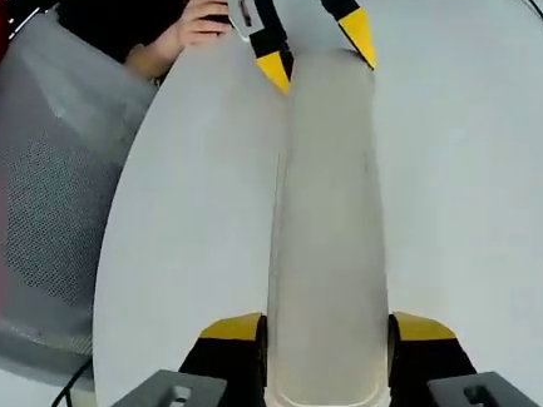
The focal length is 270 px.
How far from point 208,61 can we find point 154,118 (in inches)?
3.96

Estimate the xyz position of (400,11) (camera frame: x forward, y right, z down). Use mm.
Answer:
(233, 145, -238)

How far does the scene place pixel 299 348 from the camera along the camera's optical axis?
10.0 centimetres

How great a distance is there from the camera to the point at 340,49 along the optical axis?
0.171 metres

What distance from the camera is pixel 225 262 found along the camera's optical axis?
176 mm

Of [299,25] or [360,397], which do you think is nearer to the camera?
[360,397]

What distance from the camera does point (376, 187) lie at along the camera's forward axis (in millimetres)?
125

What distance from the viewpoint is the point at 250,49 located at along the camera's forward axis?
28.6 centimetres

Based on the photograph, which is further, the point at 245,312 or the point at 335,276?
the point at 245,312

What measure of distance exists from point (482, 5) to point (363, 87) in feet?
0.999

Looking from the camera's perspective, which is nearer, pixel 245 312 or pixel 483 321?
pixel 483 321

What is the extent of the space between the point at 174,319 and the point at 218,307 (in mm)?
41

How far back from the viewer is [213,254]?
0.182m

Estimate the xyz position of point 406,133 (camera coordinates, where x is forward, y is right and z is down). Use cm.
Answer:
(16.5, 9.4, -5.0)

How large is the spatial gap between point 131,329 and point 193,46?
15.29 inches

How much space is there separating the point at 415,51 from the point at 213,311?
280 mm

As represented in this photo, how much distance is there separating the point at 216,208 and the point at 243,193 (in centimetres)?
2.5

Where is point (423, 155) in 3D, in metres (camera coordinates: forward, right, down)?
(0.154, 0.100, -0.032)

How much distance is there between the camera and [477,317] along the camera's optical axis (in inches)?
4.04

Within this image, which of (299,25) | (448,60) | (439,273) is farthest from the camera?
(299,25)

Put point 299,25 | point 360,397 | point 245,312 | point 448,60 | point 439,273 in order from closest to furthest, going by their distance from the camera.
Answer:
point 360,397
point 439,273
point 245,312
point 448,60
point 299,25

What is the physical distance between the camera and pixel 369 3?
26.1 centimetres

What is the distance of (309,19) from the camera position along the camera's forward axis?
0.278 m
